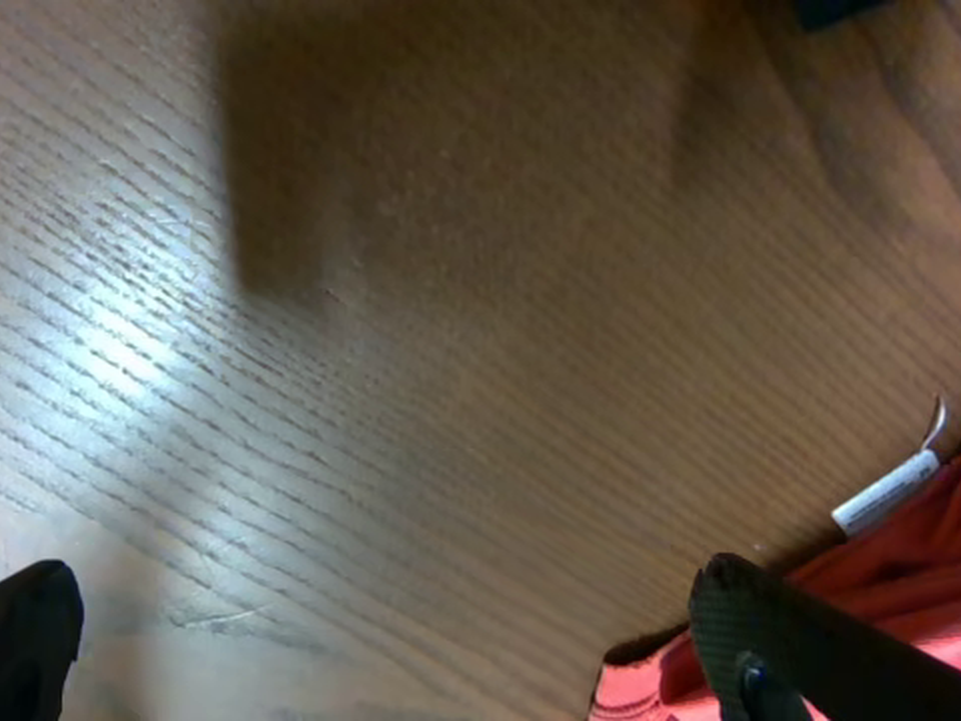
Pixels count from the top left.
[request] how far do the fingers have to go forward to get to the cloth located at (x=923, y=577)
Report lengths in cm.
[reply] 6.8 centimeters
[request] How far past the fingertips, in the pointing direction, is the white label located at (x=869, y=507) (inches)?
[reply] 3.2 inches
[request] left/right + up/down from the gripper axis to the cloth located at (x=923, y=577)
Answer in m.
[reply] 0.155 meters right, 0.065 meters down
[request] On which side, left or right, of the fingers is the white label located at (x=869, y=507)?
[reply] right
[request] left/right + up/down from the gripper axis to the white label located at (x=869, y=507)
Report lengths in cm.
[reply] 14.4 centimeters right, 5.0 centimeters down
